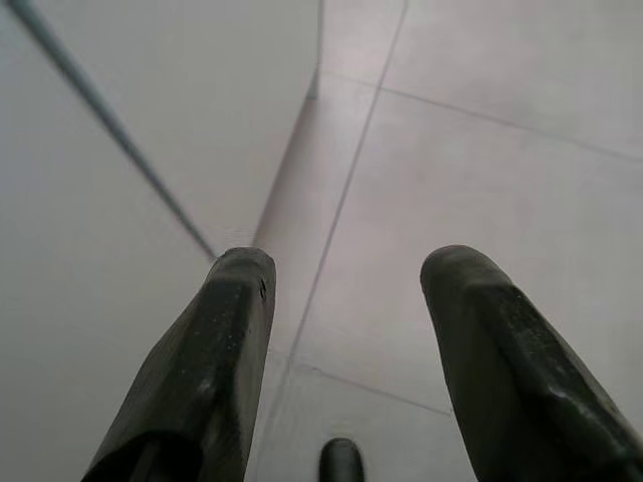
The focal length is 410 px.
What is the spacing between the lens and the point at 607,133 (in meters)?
0.84

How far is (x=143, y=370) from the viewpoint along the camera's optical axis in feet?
0.22

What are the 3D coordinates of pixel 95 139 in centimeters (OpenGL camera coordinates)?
(-12.7, 5.8, -23.1)

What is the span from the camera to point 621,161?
0.83 m

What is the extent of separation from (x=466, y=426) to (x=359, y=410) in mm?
619

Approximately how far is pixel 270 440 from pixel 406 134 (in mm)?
601

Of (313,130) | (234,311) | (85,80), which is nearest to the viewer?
(234,311)

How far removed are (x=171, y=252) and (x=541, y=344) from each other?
34.7 cm

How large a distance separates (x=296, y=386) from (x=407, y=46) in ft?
2.35

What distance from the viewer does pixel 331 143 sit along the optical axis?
799mm

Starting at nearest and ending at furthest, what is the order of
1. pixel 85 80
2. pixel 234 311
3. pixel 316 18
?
pixel 234 311, pixel 85 80, pixel 316 18

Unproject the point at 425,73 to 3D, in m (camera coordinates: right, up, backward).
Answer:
(0.214, 0.352, -0.856)

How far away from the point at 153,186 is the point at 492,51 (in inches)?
33.11

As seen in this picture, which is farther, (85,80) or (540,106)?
(540,106)

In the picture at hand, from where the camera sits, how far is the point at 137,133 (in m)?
0.27

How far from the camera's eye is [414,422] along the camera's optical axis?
2.119 feet

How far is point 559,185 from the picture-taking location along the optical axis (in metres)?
0.81

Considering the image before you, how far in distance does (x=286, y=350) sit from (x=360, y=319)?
0.13 m

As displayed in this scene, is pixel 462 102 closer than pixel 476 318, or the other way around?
pixel 476 318

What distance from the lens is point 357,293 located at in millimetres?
707

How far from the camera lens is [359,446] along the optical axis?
63.2 centimetres

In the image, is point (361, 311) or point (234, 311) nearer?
point (234, 311)

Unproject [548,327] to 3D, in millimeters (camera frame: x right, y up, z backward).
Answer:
(36, -14, -66)
